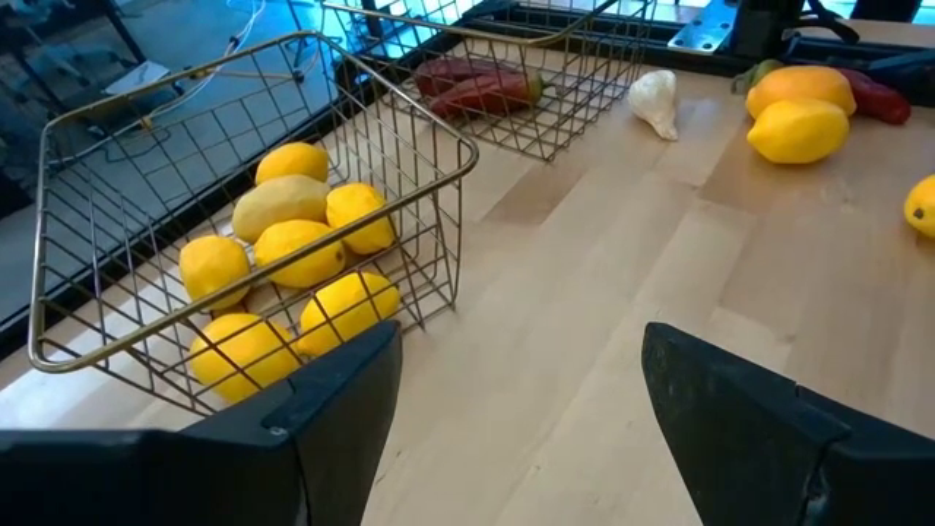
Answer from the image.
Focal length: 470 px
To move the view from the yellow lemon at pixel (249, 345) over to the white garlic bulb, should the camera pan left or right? Right
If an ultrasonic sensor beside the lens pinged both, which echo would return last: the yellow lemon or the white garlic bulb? The white garlic bulb
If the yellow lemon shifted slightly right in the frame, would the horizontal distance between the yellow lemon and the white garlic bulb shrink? Yes
